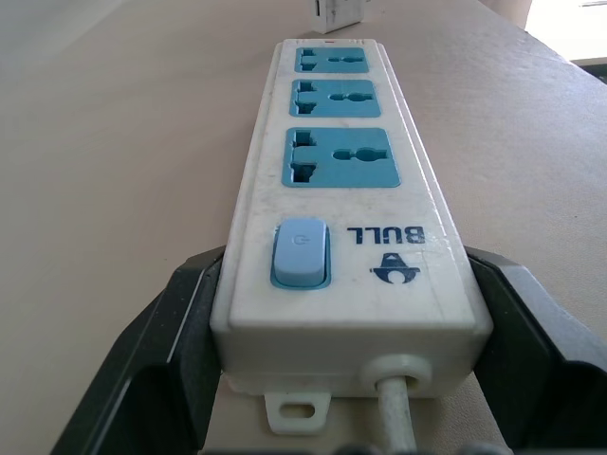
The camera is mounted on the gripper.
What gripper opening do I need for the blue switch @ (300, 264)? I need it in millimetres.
I'd say 11 mm.

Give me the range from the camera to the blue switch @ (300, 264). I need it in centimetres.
Depth: 7.6 cm.

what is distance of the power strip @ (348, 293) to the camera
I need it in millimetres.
76 mm, roughly.

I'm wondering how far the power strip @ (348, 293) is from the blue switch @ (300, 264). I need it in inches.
About 0.4 in, straight-line.

